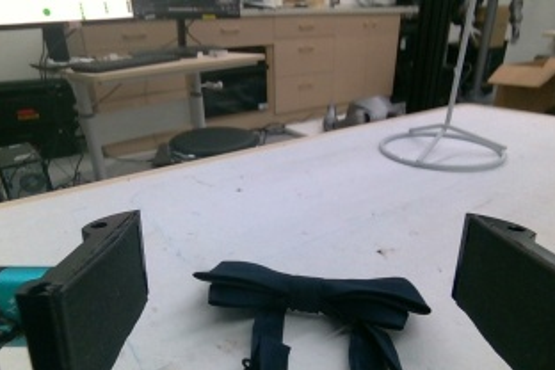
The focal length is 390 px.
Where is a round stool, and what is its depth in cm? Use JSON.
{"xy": [207, 141], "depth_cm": 131.3}
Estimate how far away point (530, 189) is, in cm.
35.2
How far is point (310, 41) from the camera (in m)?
3.021
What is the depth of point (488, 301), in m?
0.086
